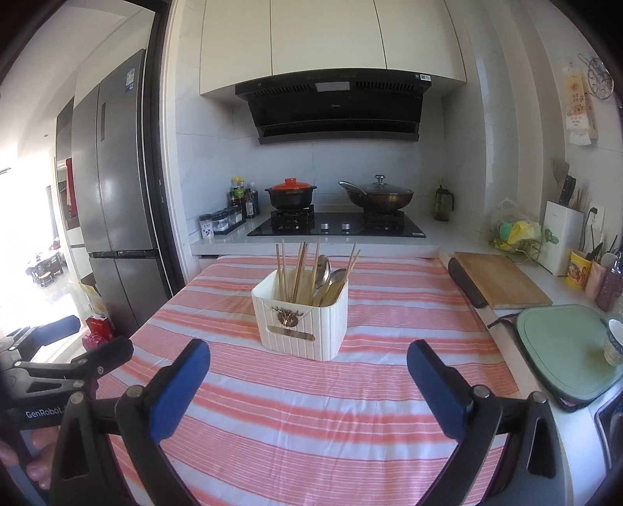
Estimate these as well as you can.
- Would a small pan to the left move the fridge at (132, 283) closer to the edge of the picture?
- no
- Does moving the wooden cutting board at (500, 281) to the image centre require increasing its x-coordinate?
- no
